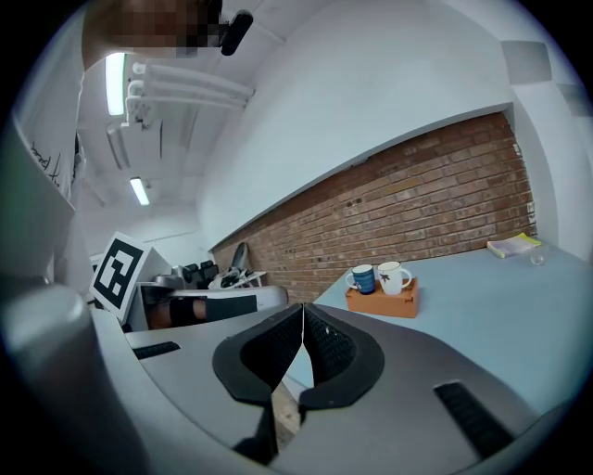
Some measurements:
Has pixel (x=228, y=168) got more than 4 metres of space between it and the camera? No.
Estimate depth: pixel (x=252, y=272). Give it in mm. Estimated at 1715 millimetres.
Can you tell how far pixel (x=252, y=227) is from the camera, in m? Roughly 1.77 metres from the viewpoint.
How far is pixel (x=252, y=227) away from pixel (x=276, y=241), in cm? It comes to 50 centimetres.
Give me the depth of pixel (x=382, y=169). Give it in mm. Maybe 705 millimetres.
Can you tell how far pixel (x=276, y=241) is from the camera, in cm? It's roughly 148 centimetres from the lens.
